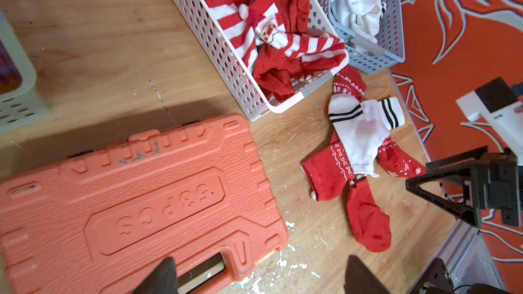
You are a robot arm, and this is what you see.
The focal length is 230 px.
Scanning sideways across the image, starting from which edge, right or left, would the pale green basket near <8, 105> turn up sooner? left
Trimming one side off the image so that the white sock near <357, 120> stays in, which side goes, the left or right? left
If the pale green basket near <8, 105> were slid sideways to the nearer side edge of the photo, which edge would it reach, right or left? left
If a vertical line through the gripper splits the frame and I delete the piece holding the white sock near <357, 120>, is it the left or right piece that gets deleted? right
